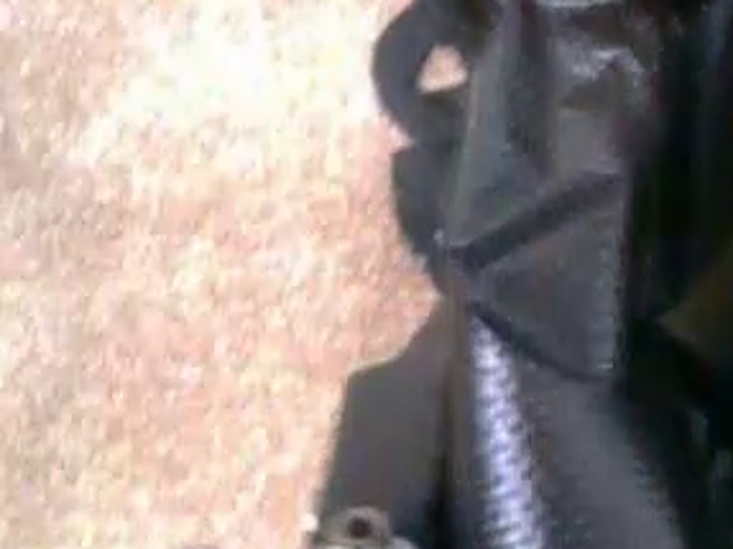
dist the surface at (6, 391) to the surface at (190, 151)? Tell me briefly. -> Close to 11.0 cm.
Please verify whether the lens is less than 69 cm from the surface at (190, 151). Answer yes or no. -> Yes
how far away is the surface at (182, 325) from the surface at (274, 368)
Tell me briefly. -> It's about 4.3 cm.
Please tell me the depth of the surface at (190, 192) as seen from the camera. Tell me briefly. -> It's about 38.6 cm away.
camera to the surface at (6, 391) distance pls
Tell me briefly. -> 36.5 cm, roughly.
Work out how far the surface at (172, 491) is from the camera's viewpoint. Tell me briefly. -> Close to 34.6 cm.
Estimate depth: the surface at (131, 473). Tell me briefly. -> The surface at (131, 473) sits about 35.0 cm away.
